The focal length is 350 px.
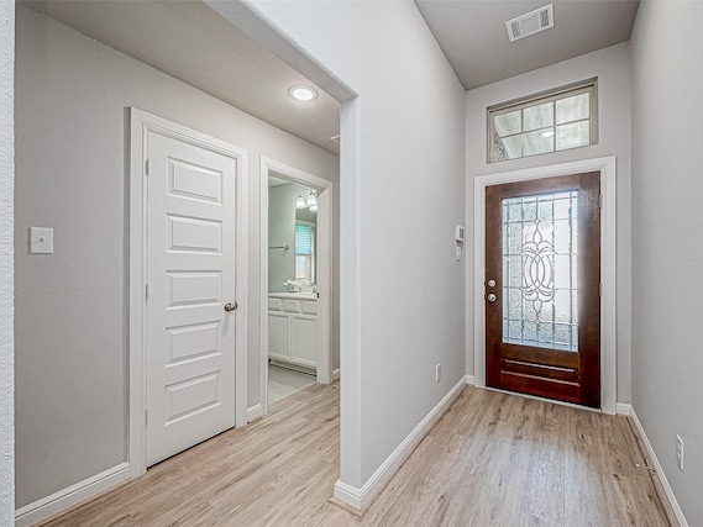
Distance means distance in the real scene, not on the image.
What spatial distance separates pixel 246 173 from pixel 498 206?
2.19 metres

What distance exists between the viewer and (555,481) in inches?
73.7

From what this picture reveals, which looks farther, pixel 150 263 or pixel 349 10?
pixel 150 263

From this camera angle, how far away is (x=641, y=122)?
7.45 feet

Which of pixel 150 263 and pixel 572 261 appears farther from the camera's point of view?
pixel 572 261

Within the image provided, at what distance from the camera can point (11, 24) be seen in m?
0.61

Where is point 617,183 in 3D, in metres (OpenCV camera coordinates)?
(2.03, -0.61, 2.70)

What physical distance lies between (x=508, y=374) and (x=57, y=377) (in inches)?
125

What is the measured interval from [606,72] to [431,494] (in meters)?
3.25

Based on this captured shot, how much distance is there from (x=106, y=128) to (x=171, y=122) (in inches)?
15.1

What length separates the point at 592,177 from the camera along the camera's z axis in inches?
109

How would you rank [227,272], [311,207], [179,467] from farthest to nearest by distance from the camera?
[311,207]
[227,272]
[179,467]

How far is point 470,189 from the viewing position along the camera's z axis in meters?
3.34

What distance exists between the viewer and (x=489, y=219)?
322 centimetres

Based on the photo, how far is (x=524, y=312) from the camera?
305 cm

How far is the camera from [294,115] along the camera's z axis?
2795mm

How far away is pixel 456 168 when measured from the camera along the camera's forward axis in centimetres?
312

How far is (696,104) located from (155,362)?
289 centimetres

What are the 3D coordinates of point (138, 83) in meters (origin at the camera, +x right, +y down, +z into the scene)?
(-1.24, -1.05, 2.05)

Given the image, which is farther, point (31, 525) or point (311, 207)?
point (311, 207)

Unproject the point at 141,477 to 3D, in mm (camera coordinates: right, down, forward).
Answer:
(-1193, 1214, 1997)

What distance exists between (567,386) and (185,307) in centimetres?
297

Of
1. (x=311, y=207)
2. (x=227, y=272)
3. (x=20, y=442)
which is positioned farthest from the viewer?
(x=311, y=207)
